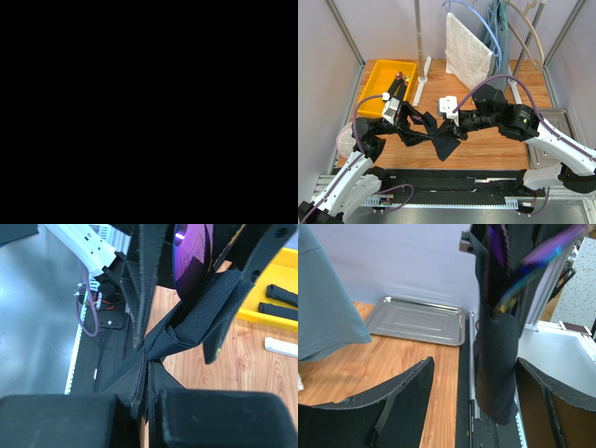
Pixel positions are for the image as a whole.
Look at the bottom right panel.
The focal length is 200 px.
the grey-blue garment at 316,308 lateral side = left
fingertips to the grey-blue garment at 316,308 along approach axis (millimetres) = 208
